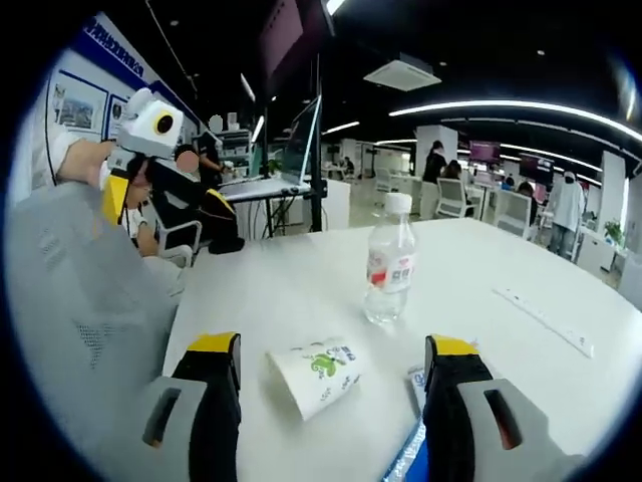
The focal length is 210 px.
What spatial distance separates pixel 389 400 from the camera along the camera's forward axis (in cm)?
16.4

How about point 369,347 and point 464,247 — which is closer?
point 369,347

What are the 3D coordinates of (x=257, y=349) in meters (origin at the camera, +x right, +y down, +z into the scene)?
(-0.091, 0.130, 0.224)

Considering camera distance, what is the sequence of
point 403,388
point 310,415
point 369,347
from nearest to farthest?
1. point 310,415
2. point 403,388
3. point 369,347

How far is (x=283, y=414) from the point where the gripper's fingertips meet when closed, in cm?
12.2

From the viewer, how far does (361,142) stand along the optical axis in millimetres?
5339

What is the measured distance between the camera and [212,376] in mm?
64

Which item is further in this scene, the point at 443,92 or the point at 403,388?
the point at 443,92

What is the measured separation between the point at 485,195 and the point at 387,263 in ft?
11.86

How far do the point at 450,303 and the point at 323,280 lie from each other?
0.773 ft

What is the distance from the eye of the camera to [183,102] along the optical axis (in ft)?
8.25

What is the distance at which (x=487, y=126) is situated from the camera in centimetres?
381.8

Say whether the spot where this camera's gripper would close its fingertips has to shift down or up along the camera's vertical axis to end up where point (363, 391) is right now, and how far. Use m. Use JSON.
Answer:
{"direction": "down", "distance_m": 0.097}

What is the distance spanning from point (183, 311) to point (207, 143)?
2306 millimetres

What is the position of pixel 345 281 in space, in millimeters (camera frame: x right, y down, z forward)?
(27, 70, 385)

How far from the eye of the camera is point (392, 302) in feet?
0.85

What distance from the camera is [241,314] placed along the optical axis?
0.927 feet

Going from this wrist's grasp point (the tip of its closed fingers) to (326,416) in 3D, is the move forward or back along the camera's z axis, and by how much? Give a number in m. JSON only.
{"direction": "forward", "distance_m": 0.022}

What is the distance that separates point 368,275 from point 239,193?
1.280ft

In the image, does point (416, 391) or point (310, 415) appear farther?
point (416, 391)

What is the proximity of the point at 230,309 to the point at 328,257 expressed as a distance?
0.25 meters

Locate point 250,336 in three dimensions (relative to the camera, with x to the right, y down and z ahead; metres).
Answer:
(-0.106, 0.123, 0.244)

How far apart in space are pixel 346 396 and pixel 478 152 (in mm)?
3730

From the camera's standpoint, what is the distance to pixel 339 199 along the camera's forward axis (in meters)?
2.08

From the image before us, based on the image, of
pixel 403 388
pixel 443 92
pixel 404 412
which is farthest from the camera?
pixel 443 92

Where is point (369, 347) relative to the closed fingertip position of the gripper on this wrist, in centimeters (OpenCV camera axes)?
(3.7, 7.4, 10.9)

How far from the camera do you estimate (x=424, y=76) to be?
85.64 inches
